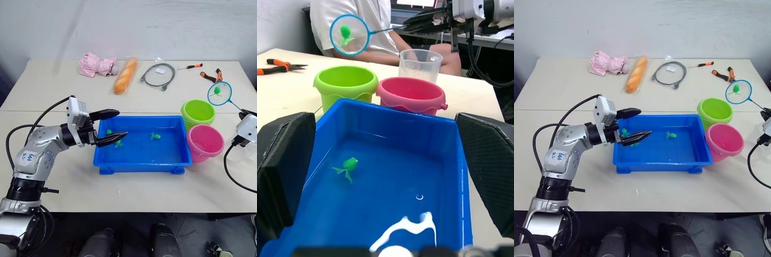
Answer this for the image: the point at column 342, row 75 closer to the camera than the point at column 427, row 175? Reply YES or NO.

NO

Answer this for the image: the point at column 271, row 200 closer to the camera than the point at column 316, row 191? Reply YES or NO.

YES

Answer this for the image: the point at column 375, row 209 closer to the camera than the point at column 364, row 124? Reply YES or NO.

YES

Estimate the camera's range to the point at column 355, row 103. (in cm) No need to be exact. Number only.

32

What is the true 3D distance from the point at column 271, row 200 to the point at column 427, row 175? (in cm) No need to be exact. Number only.

26

